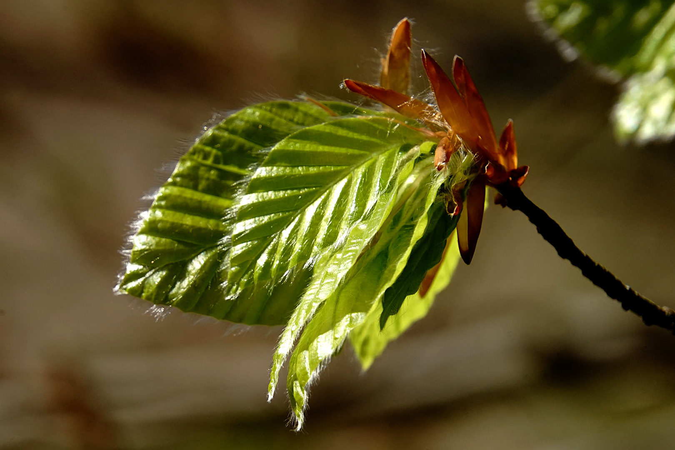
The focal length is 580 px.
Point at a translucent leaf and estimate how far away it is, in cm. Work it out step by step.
Position in the image: (372, 273)
Opposite edges: (289, 395), (461, 152)
Apparent size = √((461 − 289)² + (395 − 152)²) = 298 px
Real size ≈ 3.5 cm
Distance = focal length × real size ÷ apparent size = 580 × 3.5 ÷ 298 = 6.8 cm
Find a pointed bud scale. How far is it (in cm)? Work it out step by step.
Position in the image: (475, 108)
Opposite edges: (455, 56), (498, 162)
Apparent size = √((498 − 455)² + (162 − 56)²) = 114 px
Real size ≈ 1.5 cm
Distance = focal length × real size ÷ apparent size = 580 × 1.5 ÷ 114 = 7.6 cm
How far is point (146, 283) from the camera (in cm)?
7.8
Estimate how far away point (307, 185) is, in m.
0.076
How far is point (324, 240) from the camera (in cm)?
7.3
